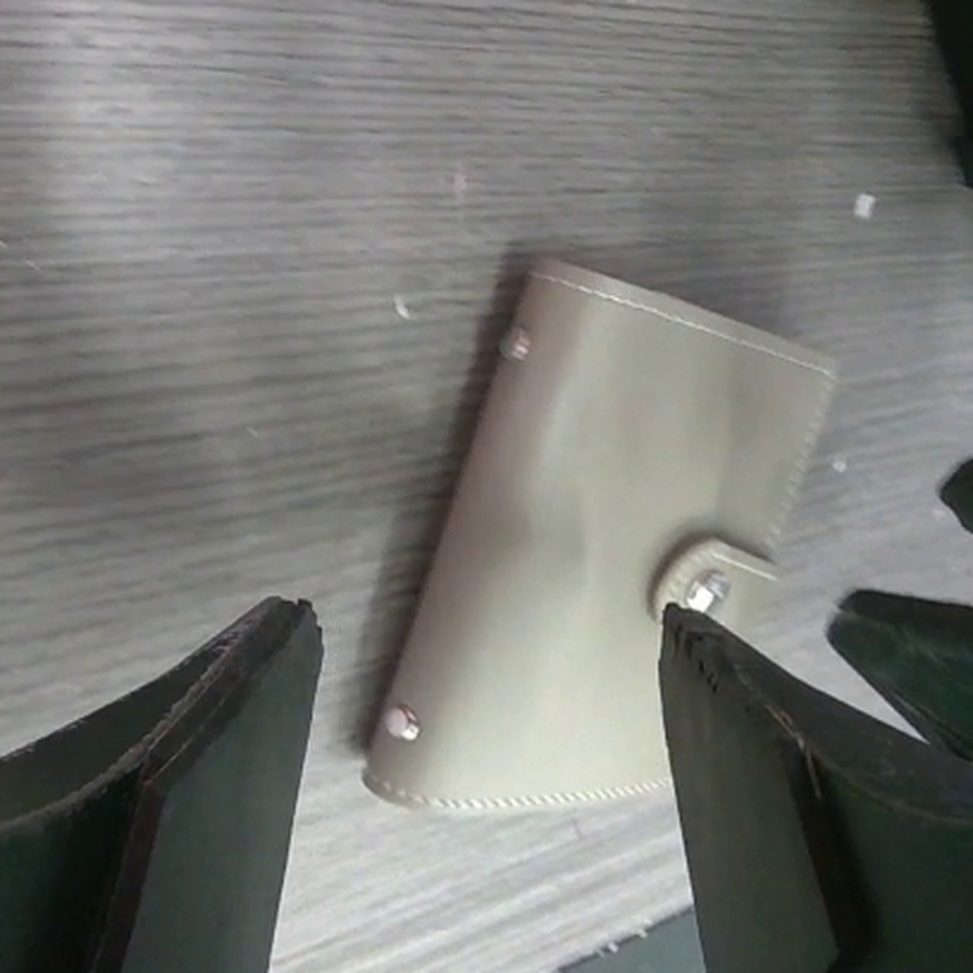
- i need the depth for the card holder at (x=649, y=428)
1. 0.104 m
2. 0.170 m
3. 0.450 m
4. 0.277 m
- 2
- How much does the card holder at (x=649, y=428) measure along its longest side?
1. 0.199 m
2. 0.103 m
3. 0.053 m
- 2
